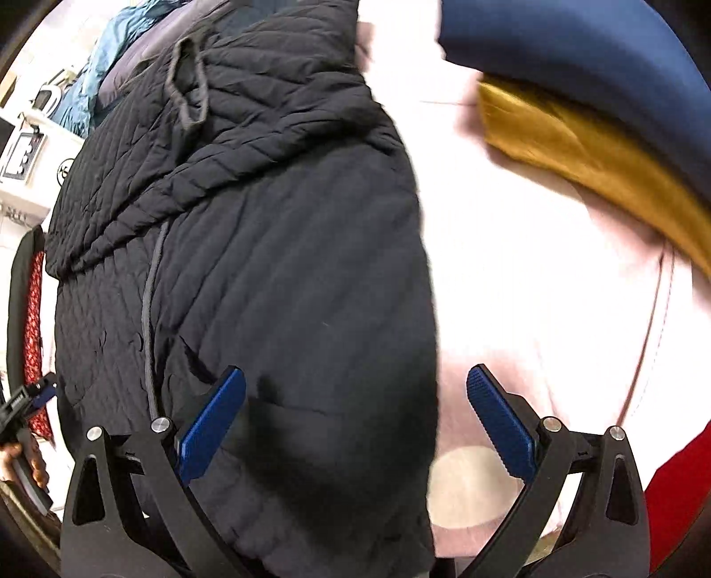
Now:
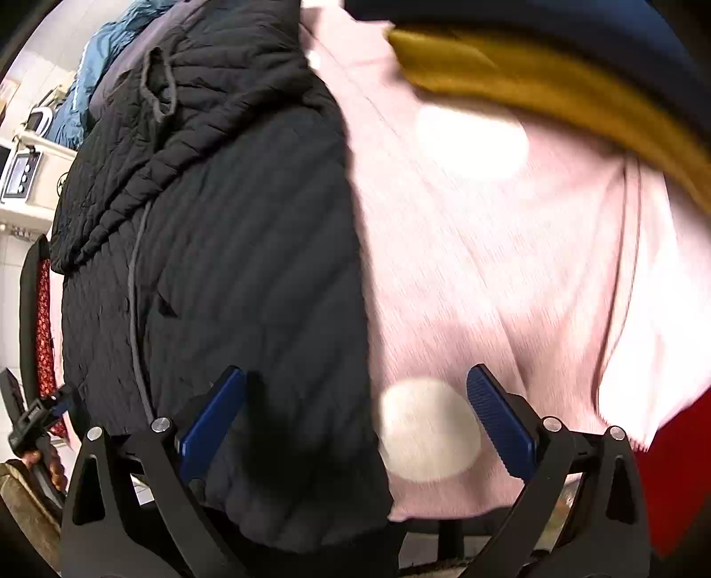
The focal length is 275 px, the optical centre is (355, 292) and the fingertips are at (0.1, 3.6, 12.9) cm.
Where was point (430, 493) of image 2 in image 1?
[464, 539]
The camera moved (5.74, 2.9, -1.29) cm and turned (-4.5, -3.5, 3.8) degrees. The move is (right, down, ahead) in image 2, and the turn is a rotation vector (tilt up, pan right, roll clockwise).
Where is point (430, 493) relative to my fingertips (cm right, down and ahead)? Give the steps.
Same point in image 1: (464, 539)
Lens distortion: too large to triangulate
Depth ≈ 14.3 cm
Right of the camera ≈ 5.0 cm
Down from the camera ≈ 13.6 cm
Offset = (right, down, depth) - fingertips = (5.0, 13.6, 14.3) - (0.1, 3.6, 12.9) = (4.9, 10.0, 1.4) cm
Would the fingertips close on that exact spot? no
